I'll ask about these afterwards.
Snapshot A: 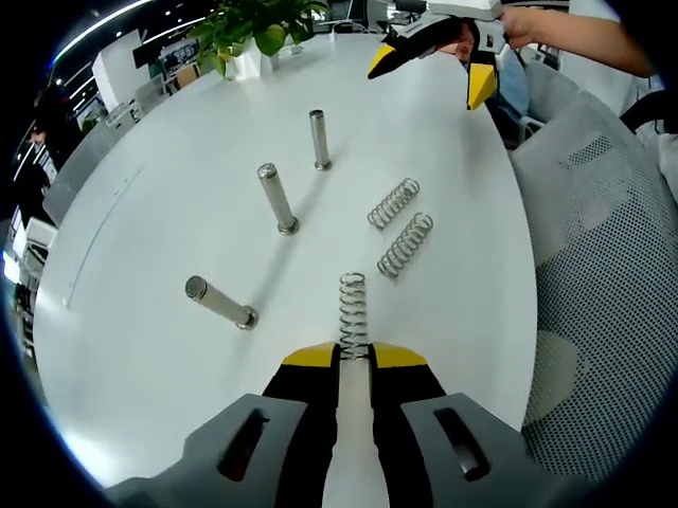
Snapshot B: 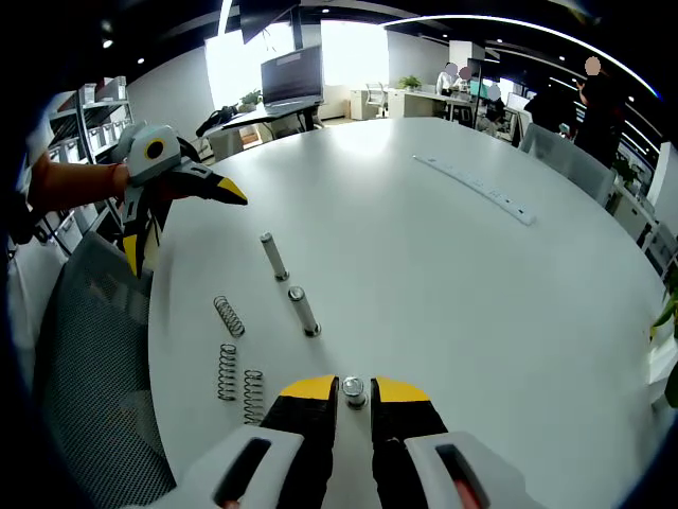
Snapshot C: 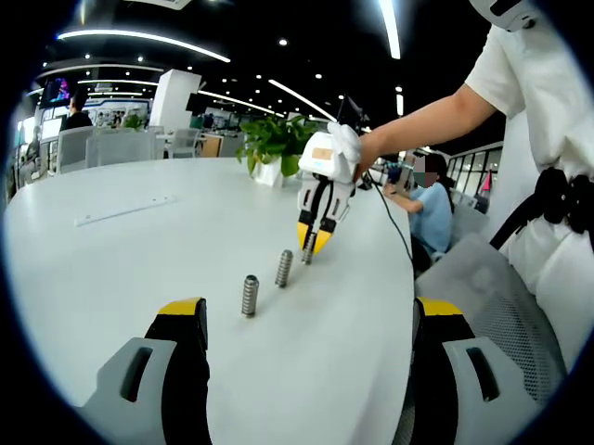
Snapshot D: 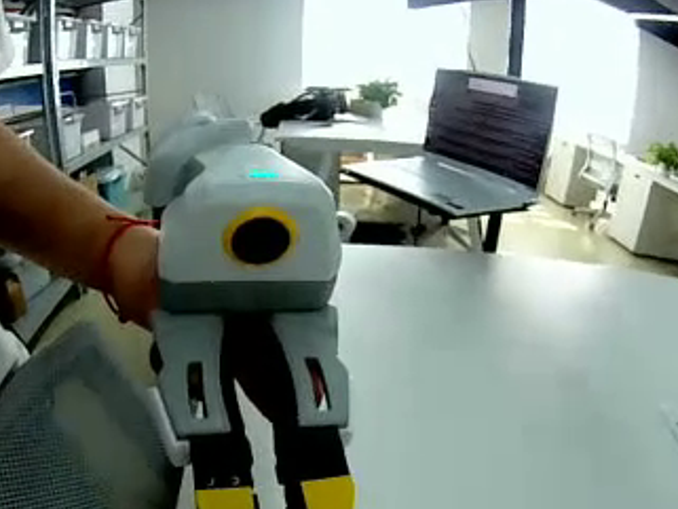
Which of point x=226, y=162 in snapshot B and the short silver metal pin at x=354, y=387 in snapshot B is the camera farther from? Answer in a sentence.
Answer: Point x=226, y=162 in snapshot B lies farther out.
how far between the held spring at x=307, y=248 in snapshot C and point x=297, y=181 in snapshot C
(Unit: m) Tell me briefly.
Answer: Approximately 0.698m.
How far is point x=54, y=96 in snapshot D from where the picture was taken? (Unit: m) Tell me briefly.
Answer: 1.667m, roughly.
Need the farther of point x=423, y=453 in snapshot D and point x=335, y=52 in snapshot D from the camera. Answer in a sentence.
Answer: Point x=335, y=52 in snapshot D, it's more distant.
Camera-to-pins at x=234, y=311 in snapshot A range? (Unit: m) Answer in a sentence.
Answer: The depth is 0.115m.
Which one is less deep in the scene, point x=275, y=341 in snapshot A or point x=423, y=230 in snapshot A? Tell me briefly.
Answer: Point x=275, y=341 in snapshot A, it seems.
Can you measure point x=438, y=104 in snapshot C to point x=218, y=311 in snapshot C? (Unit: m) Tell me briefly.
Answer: Roughly 0.470m in a straight line.
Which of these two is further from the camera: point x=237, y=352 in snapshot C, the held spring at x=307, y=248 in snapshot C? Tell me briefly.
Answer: The held spring at x=307, y=248 in snapshot C, I'd say.
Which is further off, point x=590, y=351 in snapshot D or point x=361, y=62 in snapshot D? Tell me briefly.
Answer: Probably point x=361, y=62 in snapshot D.
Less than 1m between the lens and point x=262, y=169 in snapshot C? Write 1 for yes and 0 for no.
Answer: 1
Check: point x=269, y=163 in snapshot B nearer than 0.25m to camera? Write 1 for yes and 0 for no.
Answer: 0
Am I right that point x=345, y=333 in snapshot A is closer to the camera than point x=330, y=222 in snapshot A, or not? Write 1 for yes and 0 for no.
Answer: 1
